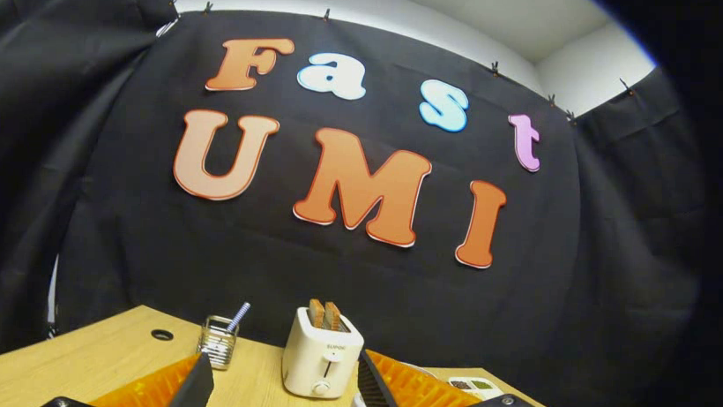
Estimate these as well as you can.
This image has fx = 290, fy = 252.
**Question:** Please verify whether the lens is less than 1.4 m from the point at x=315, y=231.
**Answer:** yes

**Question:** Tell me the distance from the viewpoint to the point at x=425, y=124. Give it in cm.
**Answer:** about 86.6 cm

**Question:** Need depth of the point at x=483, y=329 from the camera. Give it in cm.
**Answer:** about 77.5 cm

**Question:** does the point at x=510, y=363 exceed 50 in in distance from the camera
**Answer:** no

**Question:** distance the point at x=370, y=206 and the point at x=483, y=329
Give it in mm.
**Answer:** about 571 mm

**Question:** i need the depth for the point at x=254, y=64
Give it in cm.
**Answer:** about 80.1 cm

